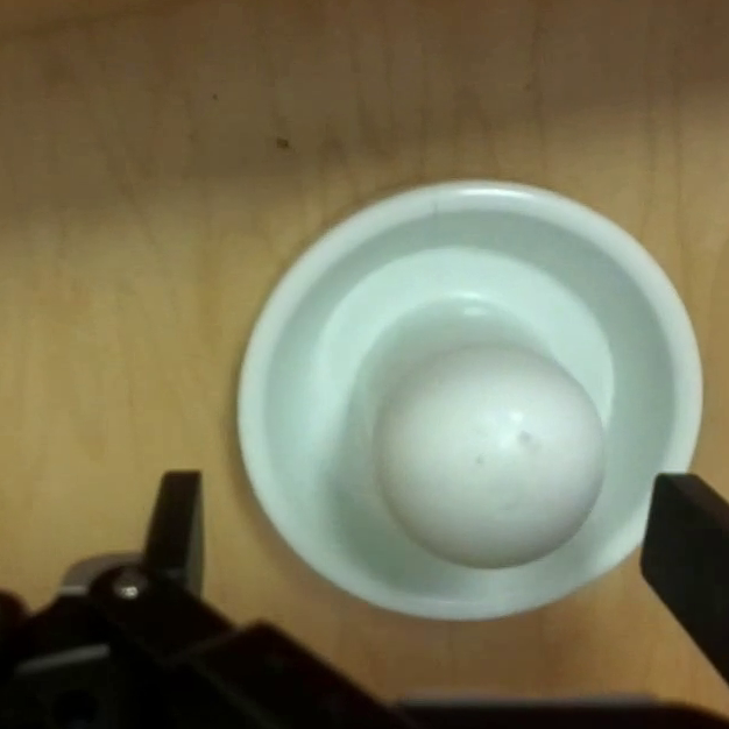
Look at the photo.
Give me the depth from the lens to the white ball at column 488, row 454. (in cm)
14.9
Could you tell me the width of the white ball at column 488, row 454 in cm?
4.2
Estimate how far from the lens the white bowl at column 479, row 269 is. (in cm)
19.3
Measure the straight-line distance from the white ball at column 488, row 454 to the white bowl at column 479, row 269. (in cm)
6.0
